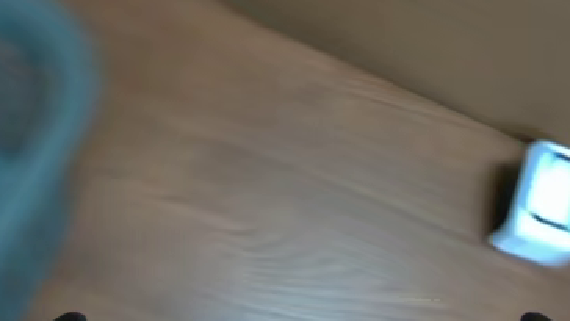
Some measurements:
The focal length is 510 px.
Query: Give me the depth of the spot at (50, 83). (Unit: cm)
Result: approximately 28.2 centimetres
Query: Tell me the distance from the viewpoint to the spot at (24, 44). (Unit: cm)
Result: approximately 30.4 centimetres
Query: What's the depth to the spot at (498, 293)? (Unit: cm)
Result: approximately 60.2 centimetres
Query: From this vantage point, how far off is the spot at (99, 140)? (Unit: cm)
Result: approximately 56.0 centimetres
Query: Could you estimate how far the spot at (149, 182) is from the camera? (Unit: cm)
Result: approximately 55.6 centimetres
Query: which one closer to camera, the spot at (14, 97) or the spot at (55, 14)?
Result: the spot at (55, 14)
